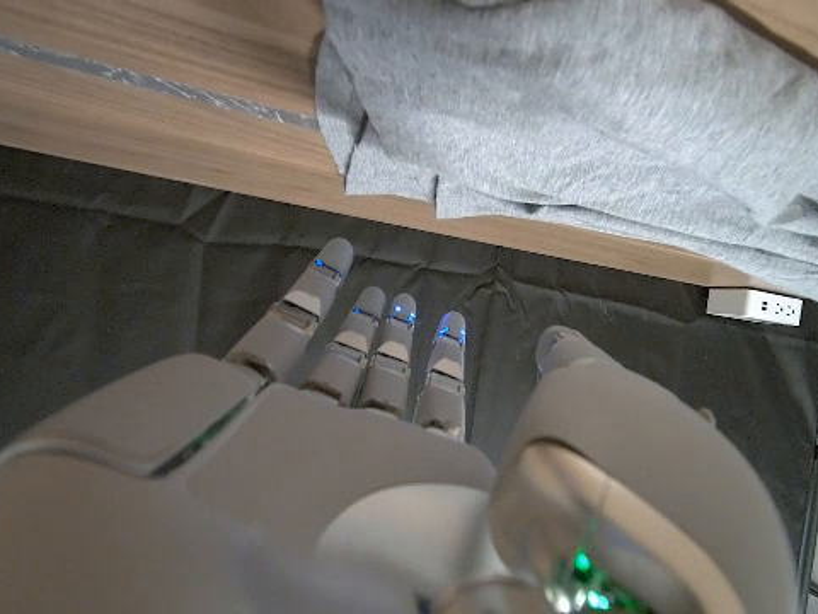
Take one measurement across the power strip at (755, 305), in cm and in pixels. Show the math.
True size ≈ 15.3 cm
Opposite edges: (710, 299), (799, 312)
Apparent size = √((799 - 710)² + (312 - 299)²) = 90 px
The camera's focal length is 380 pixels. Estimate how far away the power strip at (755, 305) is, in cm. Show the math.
Depth = focal length · true size / apparent size = 380 · 15.3 / 90 = 64.6 cm
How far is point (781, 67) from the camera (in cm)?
12.6
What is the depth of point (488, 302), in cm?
56.8
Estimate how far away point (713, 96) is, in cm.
11.9
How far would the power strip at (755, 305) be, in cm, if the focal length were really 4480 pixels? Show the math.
Depth = focal length · true size / apparent size = 4480 · 15.3 / 90 = 761.6 cm
